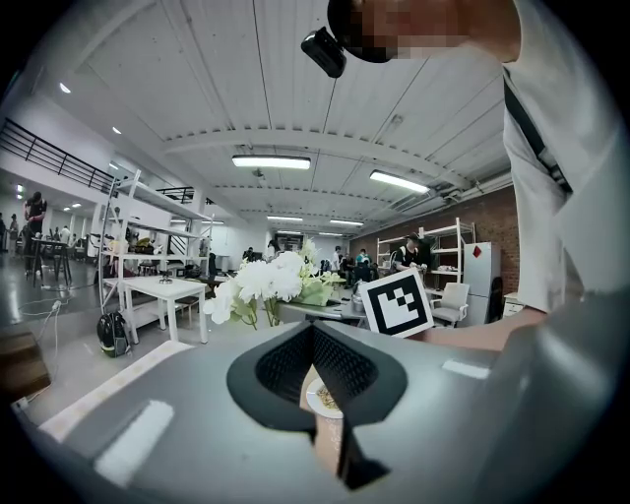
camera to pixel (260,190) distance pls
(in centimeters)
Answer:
373.9 cm.
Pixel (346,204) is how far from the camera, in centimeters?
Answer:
435.0 cm.
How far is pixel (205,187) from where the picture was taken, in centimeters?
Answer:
312.8 cm.
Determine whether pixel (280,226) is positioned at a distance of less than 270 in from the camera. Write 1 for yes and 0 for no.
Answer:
1
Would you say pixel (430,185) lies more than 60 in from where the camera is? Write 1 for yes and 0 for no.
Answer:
1
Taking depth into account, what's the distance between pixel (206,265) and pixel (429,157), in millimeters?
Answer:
4889 mm.
